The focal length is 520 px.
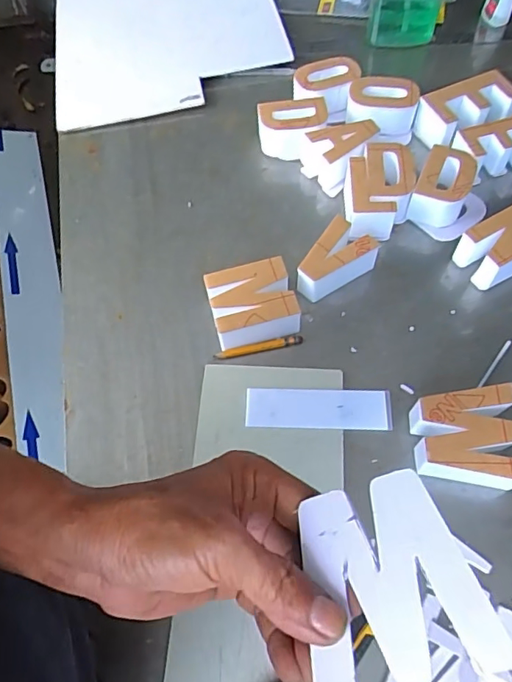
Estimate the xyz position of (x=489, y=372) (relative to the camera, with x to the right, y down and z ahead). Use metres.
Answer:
(0.228, 0.031, 0.505)

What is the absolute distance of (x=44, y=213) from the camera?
1715 millimetres

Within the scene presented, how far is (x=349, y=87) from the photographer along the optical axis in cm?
66.1

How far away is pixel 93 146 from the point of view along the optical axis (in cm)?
66.9

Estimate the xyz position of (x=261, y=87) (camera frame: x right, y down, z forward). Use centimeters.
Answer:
(0.8, -35.4, 72.0)

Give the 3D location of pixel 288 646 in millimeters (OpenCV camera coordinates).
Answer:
(15, 141, 239)

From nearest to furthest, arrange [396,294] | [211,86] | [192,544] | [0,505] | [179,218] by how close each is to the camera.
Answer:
[192,544]
[0,505]
[396,294]
[179,218]
[211,86]

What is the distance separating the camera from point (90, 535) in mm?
230

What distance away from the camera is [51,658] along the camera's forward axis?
277 millimetres

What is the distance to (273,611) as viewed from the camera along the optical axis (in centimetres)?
22.0

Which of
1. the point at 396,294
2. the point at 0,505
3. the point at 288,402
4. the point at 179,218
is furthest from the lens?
the point at 179,218

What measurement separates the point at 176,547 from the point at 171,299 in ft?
1.247

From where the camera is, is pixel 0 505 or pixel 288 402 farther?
pixel 288 402

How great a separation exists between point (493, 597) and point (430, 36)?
2.437 ft

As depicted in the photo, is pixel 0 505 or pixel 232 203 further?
pixel 232 203

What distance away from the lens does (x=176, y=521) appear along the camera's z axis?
0.222 m

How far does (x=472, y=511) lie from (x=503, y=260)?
245 mm

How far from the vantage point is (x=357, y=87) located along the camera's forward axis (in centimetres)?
65.4

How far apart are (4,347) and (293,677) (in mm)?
1308

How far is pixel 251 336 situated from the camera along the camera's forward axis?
52.8 centimetres

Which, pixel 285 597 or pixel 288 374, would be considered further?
pixel 288 374

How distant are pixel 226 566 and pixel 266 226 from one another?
0.455 m

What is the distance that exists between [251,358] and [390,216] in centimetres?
21.7
